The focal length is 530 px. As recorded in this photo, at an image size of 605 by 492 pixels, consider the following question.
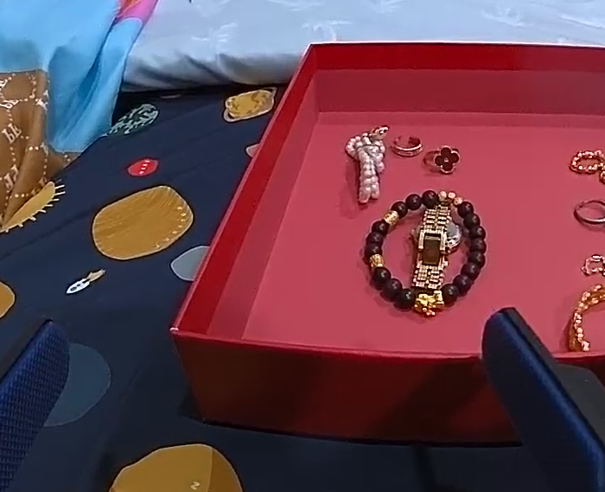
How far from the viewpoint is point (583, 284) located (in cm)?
20.8

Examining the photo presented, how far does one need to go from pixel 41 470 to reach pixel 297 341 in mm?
109

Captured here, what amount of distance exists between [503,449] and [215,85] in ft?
1.120

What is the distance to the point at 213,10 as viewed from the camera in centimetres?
42.7

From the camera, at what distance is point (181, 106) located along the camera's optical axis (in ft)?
1.284

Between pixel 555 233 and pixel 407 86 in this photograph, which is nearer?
pixel 555 233

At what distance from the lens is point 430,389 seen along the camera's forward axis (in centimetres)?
14.1

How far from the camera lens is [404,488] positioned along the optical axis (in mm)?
153

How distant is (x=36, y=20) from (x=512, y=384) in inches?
16.25

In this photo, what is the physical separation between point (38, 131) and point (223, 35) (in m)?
0.163

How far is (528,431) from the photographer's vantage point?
3.56 inches

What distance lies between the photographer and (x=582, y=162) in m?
0.275

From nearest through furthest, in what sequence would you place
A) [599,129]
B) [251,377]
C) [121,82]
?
[251,377] < [599,129] < [121,82]

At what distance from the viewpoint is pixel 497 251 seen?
0.231 m

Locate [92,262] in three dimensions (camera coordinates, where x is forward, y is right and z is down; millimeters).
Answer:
(251, -104, 10)

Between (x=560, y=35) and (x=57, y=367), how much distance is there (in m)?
0.388

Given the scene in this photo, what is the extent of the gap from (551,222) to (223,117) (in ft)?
0.759

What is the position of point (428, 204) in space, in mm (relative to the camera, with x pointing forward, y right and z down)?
(249, 60, -19)

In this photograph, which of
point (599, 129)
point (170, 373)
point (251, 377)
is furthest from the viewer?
point (599, 129)

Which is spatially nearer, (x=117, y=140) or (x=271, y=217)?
(x=271, y=217)

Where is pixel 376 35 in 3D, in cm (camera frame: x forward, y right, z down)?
(36.5, 5.6, -15.3)

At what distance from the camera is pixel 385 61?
31.9cm
